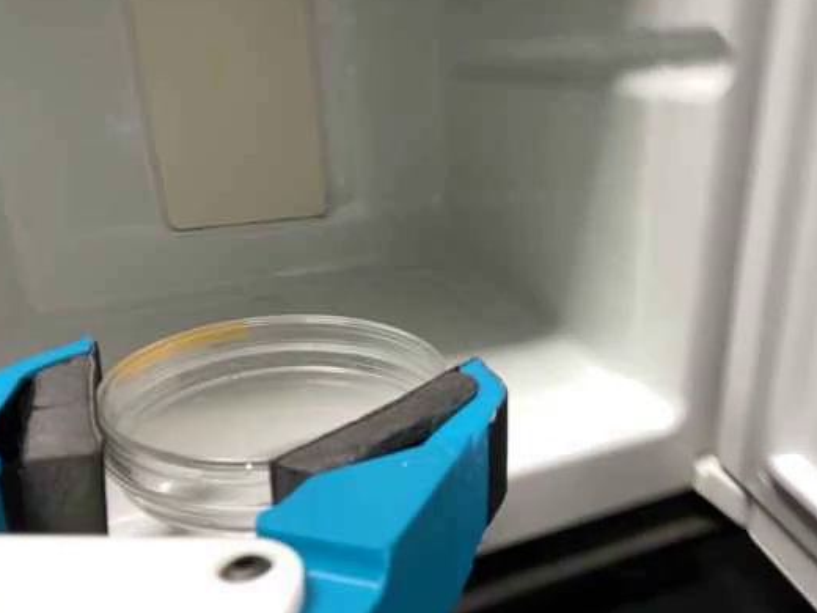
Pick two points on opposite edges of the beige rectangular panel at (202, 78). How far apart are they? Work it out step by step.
Physical span ≈ 11.0 cm
Edge pixels: (139, 85), (316, 68)
Span in the image = sqrt((316 - 139)^2 + (85 - 68)^2) = 178 px
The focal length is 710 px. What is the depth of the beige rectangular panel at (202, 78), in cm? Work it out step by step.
Depth = focal length * physical span / span in the image = 710 * 11.0 / 178 = 43.9 cm
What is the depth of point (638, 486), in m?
0.315
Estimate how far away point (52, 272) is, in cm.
44.6
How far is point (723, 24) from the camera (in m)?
0.259
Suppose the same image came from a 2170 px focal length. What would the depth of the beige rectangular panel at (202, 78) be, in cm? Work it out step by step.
Depth = focal length * physical span / span in the image = 2170 * 11.0 / 178 = 134.1 cm
